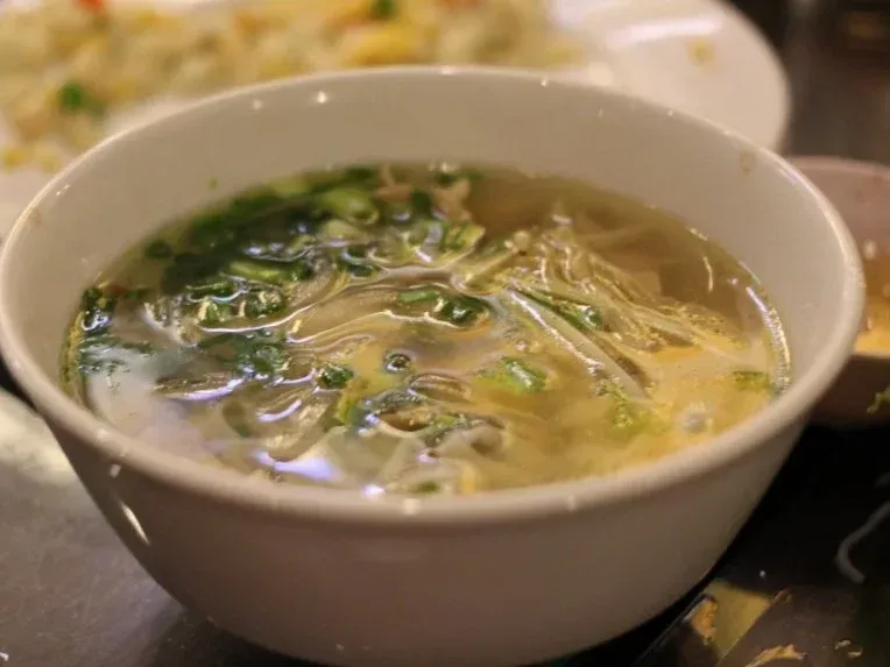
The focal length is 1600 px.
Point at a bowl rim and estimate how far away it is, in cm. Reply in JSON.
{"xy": [429, 506], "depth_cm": 27.2}
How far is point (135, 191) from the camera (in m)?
0.383
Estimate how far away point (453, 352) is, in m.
0.370
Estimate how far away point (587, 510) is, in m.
0.276
